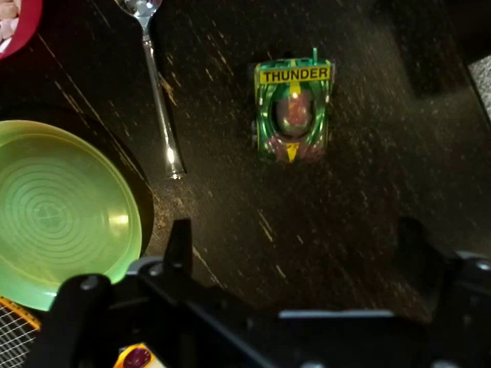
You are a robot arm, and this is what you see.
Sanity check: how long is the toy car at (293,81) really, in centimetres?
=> 7.3 cm
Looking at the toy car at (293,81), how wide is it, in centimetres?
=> 4.9 cm
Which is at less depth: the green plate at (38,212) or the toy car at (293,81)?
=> the toy car
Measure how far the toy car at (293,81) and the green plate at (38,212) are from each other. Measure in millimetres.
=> 265 mm
